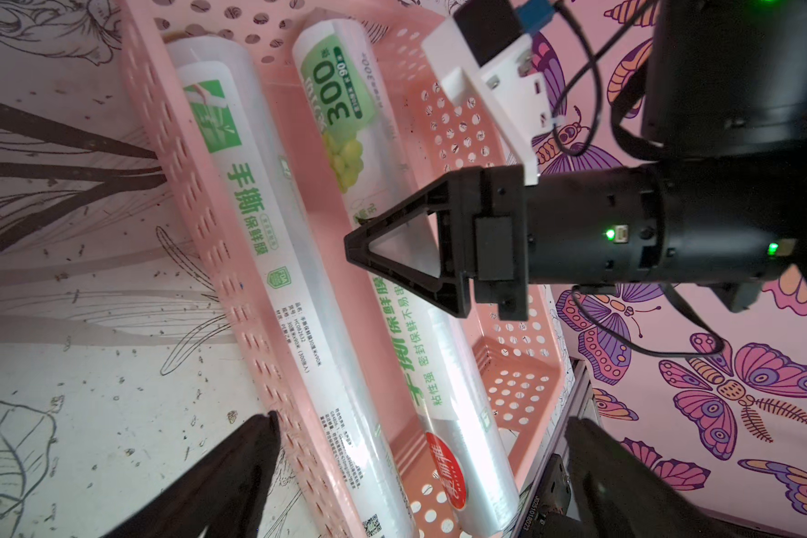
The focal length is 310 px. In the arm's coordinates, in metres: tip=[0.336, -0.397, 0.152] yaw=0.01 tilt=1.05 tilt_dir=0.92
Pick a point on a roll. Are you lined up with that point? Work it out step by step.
Roll: pixel (214, 64)
Spot straight below the gripper: (312, 408)
Error right in the picture ≈ -0.060 m
Error up in the picture ≈ 0.153 m
Picture right, in the arm's axes = (cos(yaw), sin(yaw)) = (cos(0.01), sin(0.01)) = (1.000, 0.010)
Picture up, in the arm's axes = (-sin(yaw), cos(yaw)) = (-0.010, 1.000)
Move = error right × picture right + error up × picture up = -0.060 × (1.000, 0.010) + 0.153 × (-0.010, 1.000) = (-0.062, 0.152) m
Goal = tip + move = (0.336, -0.397) + (-0.062, 0.152) = (0.274, -0.245) m
Distance to move = √((-0.062)² + 0.152²) = 0.164 m
Lined up (within 0.02 m)? 0.164 ≥ 0.02, so no
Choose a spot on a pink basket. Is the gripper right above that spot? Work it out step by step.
Pink basket: pixel (259, 19)
Spot straight below the gripper: (312, 408)
Error right in the picture ≈ -0.047 m
Error up in the picture ≈ 0.185 m
Picture right, in the arm's axes = (cos(yaw), sin(yaw)) = (cos(0.01), sin(0.01)) = (1.000, 0.010)
Picture up, in the arm's axes = (-sin(yaw), cos(yaw)) = (-0.010, 1.000)
Move = error right × picture right + error up × picture up = -0.047 × (1.000, 0.010) + 0.185 × (-0.010, 1.000) = (-0.049, 0.185) m
Goal = tip + move = (0.336, -0.397) + (-0.049, 0.185) = (0.287, -0.212) m
Distance to move = √((-0.049)² + 0.185²) = 0.191 m
Lined up (within 0.02 m)? 0.191 ≥ 0.02, so no
